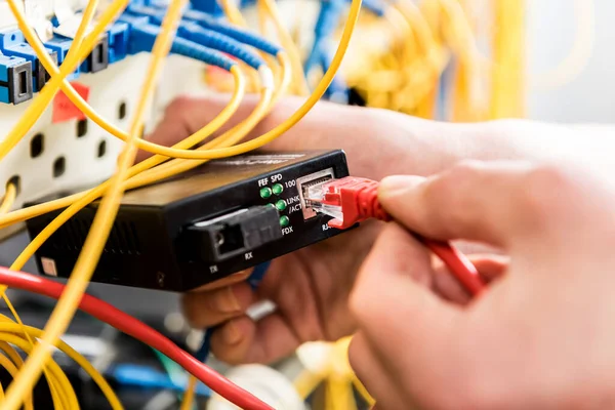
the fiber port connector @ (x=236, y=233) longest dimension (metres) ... 0.03
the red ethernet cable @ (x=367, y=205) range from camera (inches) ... 12
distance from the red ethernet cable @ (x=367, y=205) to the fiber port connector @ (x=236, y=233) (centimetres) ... 4
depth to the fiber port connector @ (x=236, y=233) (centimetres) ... 31
